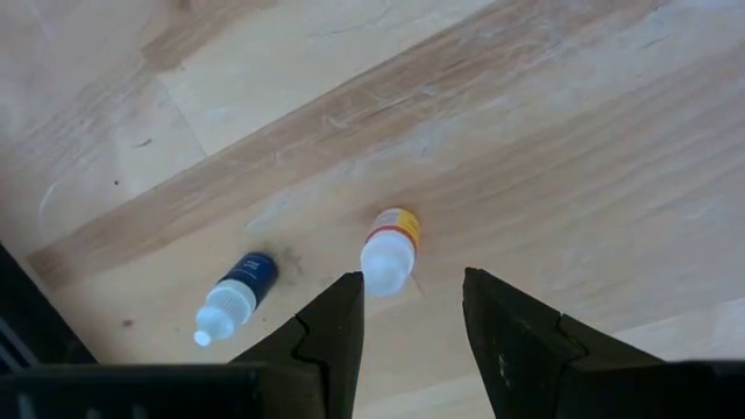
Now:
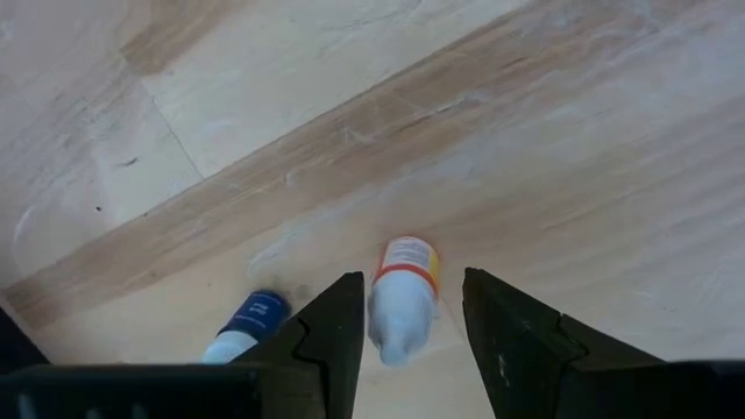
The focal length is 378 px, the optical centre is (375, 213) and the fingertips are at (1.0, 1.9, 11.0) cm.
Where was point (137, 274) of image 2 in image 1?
[149, 238]
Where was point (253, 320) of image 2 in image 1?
[246, 272]
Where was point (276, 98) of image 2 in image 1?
[268, 90]
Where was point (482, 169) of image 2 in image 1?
[434, 149]
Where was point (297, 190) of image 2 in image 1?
[285, 166]
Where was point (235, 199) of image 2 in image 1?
[234, 174]
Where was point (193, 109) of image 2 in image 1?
[200, 99]
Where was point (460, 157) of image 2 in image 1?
[416, 139]
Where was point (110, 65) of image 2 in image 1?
[131, 62]
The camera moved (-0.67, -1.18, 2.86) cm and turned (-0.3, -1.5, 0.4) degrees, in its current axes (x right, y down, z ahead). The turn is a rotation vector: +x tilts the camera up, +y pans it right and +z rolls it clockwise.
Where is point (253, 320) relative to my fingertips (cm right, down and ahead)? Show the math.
Match in image 1: (246, 272)
Lens distortion: small
Corrected for the turn = (246, 272) rotated by (0.3, 1.5, -0.4) degrees = (257, 270)
Disparity in y = 270 - 320 = -50 px
Pixels from centre = 270 - 213 = 57 px
Depth = (focal length * move down - pixels from centre * move ahead) / disparity = (378 * (-1.18) - 57 * 2.86) / (-50) = (-446.04 - 163.02) / (-50) = -609.06 / (-50) = 12.2 cm
Right of the camera = (x - centre x) * depth / focal length = (253 - 375) * 12.2 / 378 = -3.9 cm
Down from the camera = (y - centre y) * depth / focal length = (320 - 213) * 12.2 / 378 = 3.5 cm
From the fingertips = (right, down, depth) - fingertips = (-3.9, 3.5, 12.2) - (1.0, 1.9, 11.0) = (-4.9, 1.6, 1.2) cm
Between the fingers? no
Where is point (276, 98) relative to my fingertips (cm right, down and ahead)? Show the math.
Match in image 1: (268, 90)
Lens distortion: small
Corrected for the turn = (268, 90) rotated by (0.3, 1.5, -0.4) degrees = (278, 89)
Disparity in y = 89 - 98 = -9 px, too small to triangulate
Depth by eye ~ 11.7 cm
Right of the camera = (x - centre x) * depth / focal length = (276 - 375) * 11.7 / 378 = -3.1 cm
Down from the camera = (y - centre y) * depth / focal length = (98 - 213) * 11.7 / 378 = -3.6 cm
From the fingertips = (right, down, depth) - fingertips = (-3.1, -3.6, 11.7) - (1.0, 1.9, 11.0) = (-4.1, -5.5, 0.7) cm
Between the fingers? no
